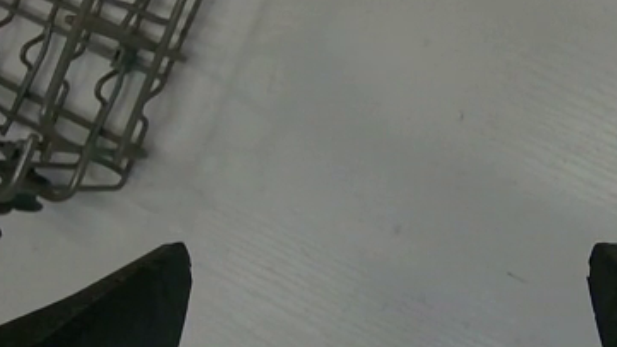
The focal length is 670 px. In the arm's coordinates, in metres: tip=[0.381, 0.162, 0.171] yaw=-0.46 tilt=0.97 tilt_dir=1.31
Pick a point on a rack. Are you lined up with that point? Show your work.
Rack: at (19, 14)
Where the gripper would land if lowered vertically: (490, 240)
Error right in the picture ~ -0.274 m
Error up in the picture ~ 0.132 m
Picture right, in the arm's axes = (cos(yaw), sin(yaw)) = (cos(-0.46), sin(-0.46)) = (0.896, -0.444)
Picture up, in the arm's axes = (-sin(yaw), cos(yaw)) = (0.444, 0.896)
Move = error right * picture right + error up * picture up = -0.274 * (0.896, -0.444) + 0.132 * (0.444, 0.896) = (-0.187, 0.240) m
Goal = tip + move = (0.381, 0.162) + (-0.187, 0.240) = (0.194, 0.402) m
Distance to move = sqrt((-0.187)**2 + 0.240**2) = 0.304 m
Lined up (within 0.02 m)? 0.304 >= 0.02, so no
